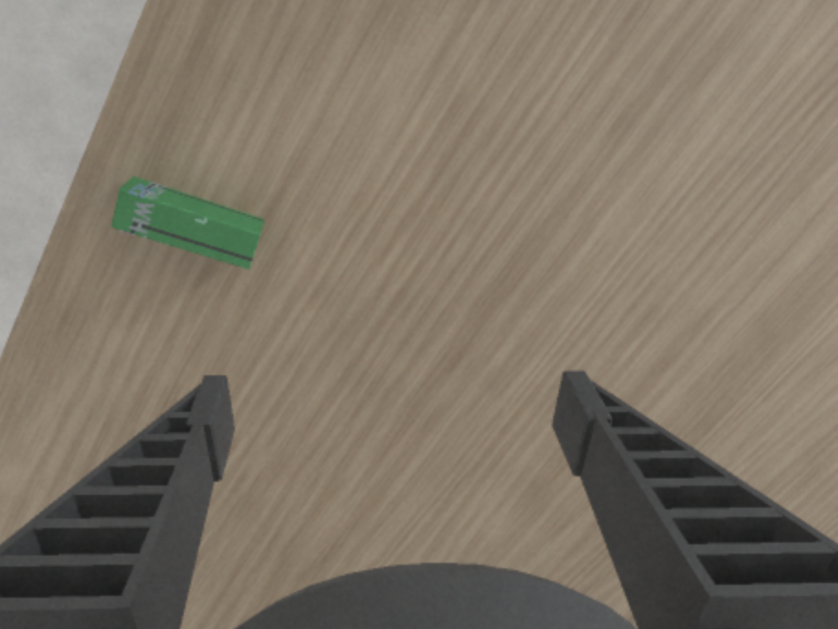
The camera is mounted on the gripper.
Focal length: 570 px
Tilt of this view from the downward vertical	29 degrees
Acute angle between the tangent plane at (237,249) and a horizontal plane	0 degrees
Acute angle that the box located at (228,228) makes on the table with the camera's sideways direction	23 degrees
